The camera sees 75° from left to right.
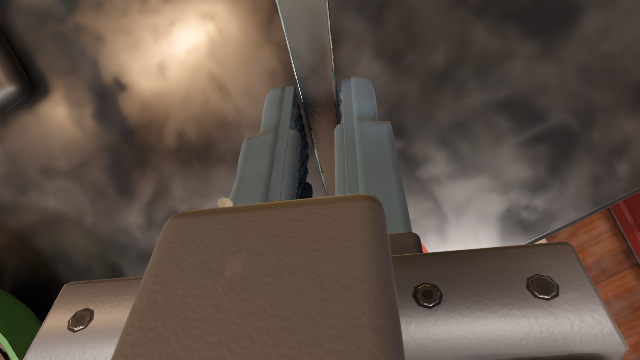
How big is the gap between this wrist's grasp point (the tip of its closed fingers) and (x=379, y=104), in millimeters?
99

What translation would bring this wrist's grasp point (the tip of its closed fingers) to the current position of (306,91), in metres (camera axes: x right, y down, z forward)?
(-0.006, -0.006, -0.013)

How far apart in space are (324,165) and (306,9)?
0.061m

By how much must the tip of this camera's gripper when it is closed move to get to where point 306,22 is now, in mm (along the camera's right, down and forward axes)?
(-6, -24, -29)

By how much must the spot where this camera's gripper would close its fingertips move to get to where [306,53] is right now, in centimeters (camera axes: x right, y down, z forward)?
(-0.6, -1.6, -2.2)

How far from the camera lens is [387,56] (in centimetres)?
24.4

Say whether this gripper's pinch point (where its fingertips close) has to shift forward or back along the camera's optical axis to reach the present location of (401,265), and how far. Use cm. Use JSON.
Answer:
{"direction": "back", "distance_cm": 8.4}

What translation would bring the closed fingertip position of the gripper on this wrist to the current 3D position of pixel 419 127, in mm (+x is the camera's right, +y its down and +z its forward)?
(57, -6, 90)

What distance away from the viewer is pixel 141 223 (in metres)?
0.270

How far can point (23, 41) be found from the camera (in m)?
0.268

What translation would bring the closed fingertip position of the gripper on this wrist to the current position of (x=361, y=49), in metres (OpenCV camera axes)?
(0.023, -0.052, 0.089)

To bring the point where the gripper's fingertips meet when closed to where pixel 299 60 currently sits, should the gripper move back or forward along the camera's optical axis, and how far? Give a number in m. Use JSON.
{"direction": "back", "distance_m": 0.020}

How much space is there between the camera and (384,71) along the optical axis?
24.5 cm

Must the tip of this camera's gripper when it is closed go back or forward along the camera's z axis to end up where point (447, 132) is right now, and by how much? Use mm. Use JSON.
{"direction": "forward", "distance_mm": 88}

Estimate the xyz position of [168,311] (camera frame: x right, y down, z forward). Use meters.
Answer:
(-0.017, 0.015, 0.047)

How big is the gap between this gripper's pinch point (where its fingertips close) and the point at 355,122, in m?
0.035

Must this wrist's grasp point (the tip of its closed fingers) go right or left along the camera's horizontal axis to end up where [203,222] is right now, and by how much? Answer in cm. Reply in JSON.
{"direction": "left", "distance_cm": 1.7}

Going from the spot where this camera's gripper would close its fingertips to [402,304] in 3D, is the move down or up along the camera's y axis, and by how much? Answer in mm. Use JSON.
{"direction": "down", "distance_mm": 45}
